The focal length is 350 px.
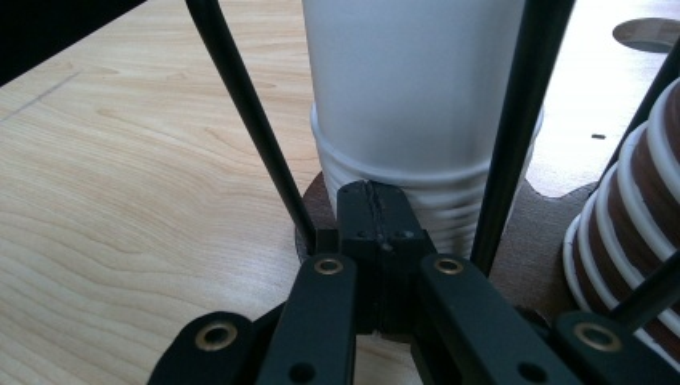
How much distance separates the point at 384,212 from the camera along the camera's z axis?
0.081 m

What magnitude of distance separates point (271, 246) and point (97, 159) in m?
0.161

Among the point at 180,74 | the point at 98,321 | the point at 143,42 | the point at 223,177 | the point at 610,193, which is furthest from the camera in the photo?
the point at 143,42

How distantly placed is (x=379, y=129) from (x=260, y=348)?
50mm

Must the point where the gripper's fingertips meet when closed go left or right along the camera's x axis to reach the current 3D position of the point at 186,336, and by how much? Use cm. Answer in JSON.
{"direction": "left", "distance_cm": 3.3}

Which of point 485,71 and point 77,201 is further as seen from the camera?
point 77,201

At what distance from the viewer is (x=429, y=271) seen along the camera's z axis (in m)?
0.067

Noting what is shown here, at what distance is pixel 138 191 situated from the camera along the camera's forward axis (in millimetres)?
212

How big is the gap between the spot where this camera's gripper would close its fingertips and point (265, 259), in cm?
7.4

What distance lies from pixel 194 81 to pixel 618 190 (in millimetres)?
298

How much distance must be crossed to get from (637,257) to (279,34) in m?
0.322

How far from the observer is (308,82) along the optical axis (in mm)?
265

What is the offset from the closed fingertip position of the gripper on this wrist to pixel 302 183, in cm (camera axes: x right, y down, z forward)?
(-2.9, -1.1, 8.3)

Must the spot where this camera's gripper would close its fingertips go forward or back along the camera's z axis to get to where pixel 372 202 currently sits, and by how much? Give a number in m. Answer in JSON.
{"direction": "back", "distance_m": 0.025}

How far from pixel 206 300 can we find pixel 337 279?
0.114 metres

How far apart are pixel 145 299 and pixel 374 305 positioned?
13.2 cm

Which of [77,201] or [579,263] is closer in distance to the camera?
[579,263]

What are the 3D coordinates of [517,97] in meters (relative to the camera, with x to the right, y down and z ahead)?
(0.028, -0.015, 0.054)

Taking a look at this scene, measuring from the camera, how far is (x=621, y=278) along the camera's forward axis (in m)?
0.094

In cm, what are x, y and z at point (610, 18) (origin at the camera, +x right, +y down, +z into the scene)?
(20.3, -13.0, 25.9)

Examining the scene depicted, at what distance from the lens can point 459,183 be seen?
0.083m

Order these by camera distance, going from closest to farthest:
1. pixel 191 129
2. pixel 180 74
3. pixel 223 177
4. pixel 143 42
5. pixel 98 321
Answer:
pixel 98 321 → pixel 223 177 → pixel 191 129 → pixel 180 74 → pixel 143 42

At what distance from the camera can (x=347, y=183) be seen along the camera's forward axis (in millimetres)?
96

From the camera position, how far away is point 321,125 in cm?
9.5

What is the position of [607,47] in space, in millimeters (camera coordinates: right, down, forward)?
(182, -98, 235)

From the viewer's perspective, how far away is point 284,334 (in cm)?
5.2

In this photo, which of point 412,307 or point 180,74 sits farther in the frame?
point 180,74
